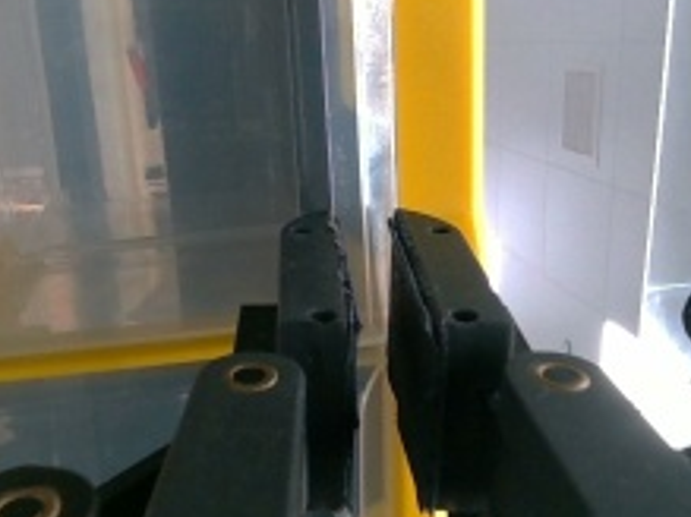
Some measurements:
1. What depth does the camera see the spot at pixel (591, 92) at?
approximately 2.280 m
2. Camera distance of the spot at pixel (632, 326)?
approximately 2.357 m
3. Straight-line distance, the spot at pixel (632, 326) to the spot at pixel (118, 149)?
approximately 2.480 m
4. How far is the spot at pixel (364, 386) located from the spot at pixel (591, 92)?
approximately 2.390 m
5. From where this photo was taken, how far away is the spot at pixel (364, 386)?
approximately 0.103 m
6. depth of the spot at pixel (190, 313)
approximately 0.103 m
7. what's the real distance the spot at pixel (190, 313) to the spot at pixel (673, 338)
approximately 2.296 m
